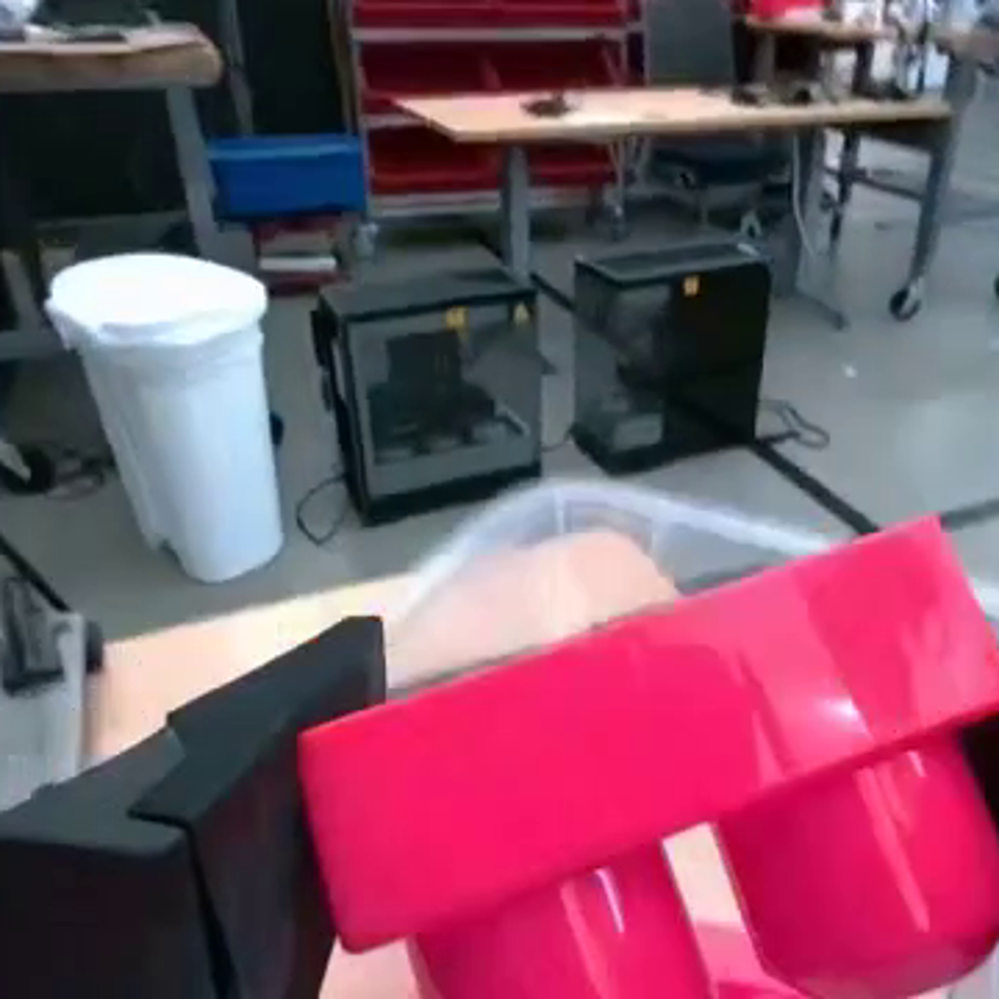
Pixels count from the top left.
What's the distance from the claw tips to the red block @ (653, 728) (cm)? 3.0 centimeters away.
